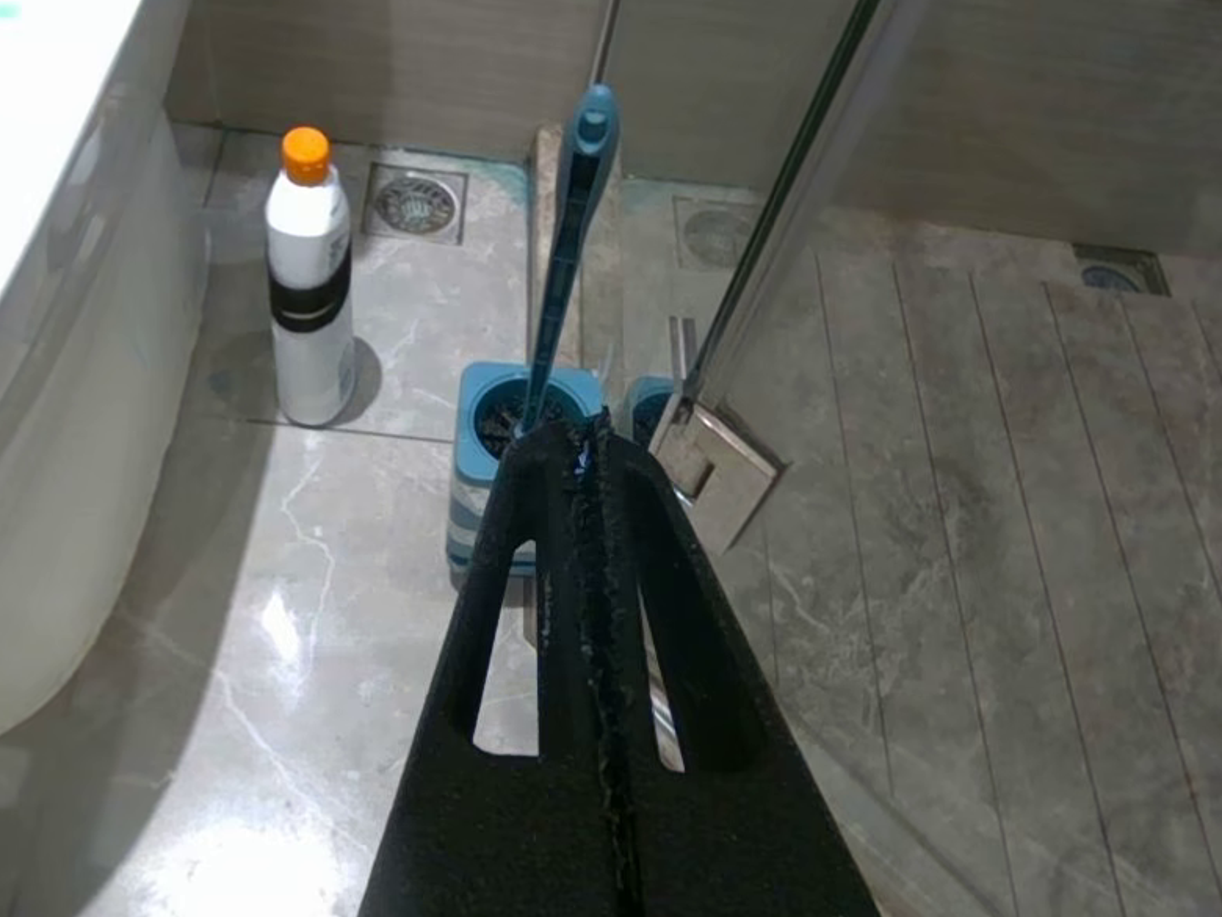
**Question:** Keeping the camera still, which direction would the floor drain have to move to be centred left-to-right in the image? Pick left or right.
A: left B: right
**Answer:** B

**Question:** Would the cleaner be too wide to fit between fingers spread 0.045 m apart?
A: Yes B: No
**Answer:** A

